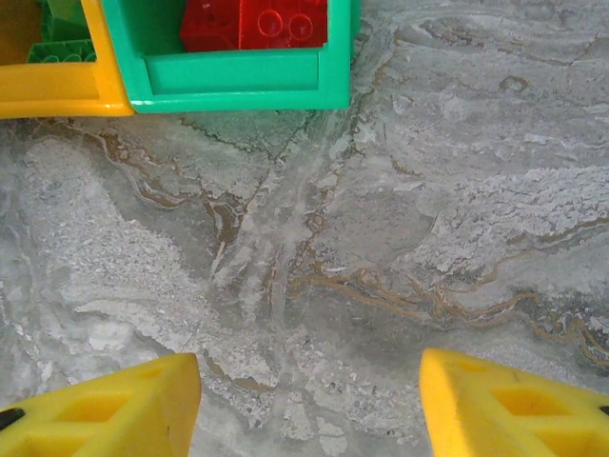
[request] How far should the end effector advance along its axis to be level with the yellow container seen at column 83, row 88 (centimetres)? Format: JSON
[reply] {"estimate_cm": 14.9}
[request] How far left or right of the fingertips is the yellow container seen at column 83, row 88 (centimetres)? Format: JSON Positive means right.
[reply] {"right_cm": -12.4}
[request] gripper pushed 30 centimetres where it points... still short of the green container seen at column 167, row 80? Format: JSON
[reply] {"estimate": false}
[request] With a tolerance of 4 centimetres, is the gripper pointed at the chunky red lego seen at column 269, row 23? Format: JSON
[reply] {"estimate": false}
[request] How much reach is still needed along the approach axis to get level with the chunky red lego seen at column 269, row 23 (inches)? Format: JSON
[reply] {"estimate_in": 6.0}
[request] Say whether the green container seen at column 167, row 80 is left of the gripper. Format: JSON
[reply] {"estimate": true}
